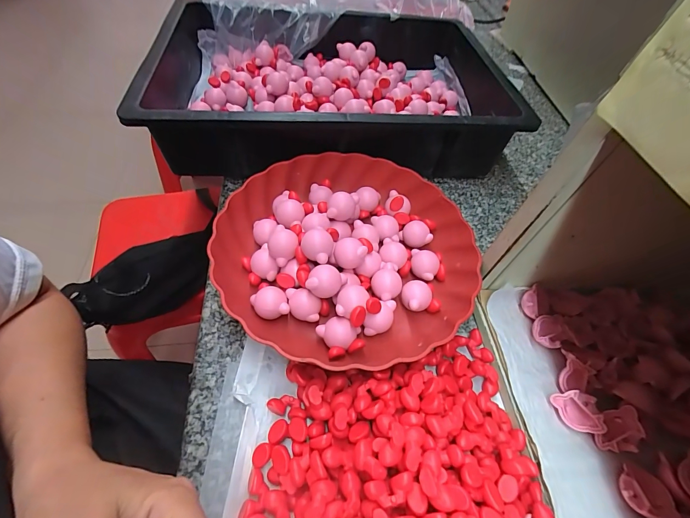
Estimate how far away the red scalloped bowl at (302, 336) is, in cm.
31.8
